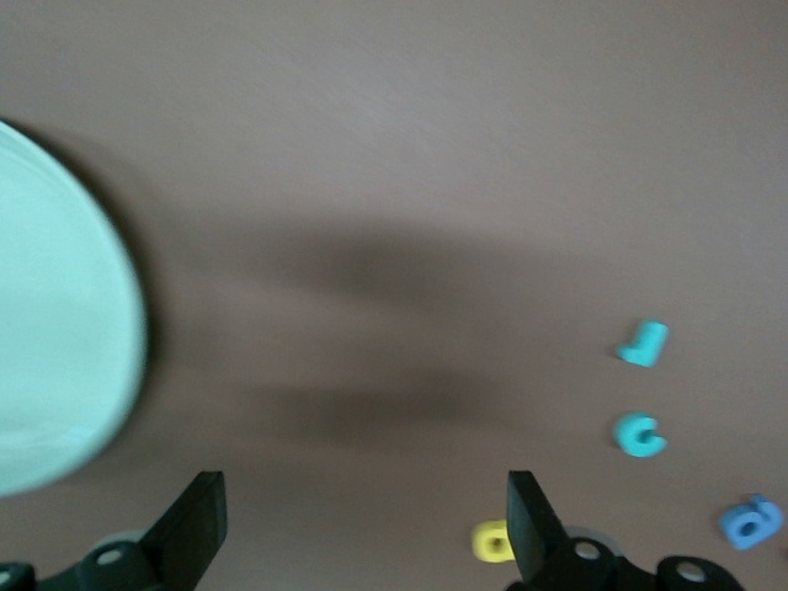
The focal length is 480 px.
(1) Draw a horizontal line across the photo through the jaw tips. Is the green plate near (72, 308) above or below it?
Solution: above
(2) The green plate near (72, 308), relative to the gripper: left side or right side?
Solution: left
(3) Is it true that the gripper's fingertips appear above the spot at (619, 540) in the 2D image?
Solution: yes
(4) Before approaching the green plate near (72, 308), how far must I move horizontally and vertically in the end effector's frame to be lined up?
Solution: 16.0 cm to the left, then 5.1 cm up
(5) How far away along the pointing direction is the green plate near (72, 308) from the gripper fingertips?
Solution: 8.7 cm
